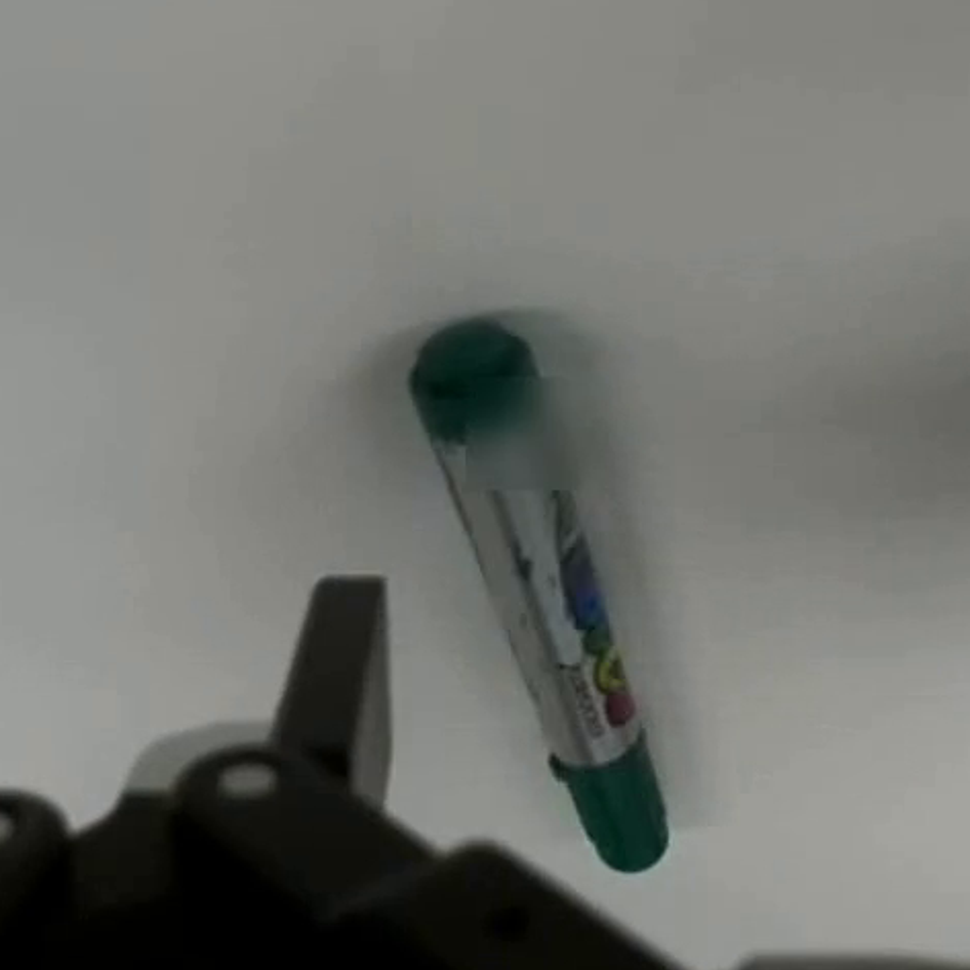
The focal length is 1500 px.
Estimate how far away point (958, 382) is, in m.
0.241
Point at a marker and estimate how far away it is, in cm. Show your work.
Location: (548, 616)
Opposite edges: (499, 615), (604, 574)
Apparent size = √((604 - 499)² + (615 - 574)²) = 113 px
Physical size ≈ 1.9 cm
Distance from the camera = focal length · physical size / apparent size = 1500 · 1.9 / 113 = 25.2 cm
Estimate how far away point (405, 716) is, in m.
0.285
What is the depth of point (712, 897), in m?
0.313
